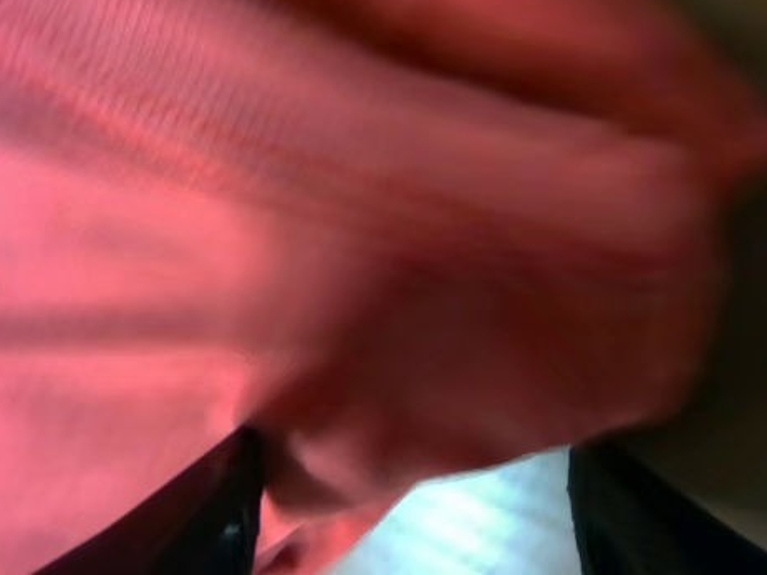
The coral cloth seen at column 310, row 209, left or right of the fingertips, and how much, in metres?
0.019 m left
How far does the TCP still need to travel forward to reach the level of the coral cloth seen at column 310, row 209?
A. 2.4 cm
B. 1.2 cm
A.
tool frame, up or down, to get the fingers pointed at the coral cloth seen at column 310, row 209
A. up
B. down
A.
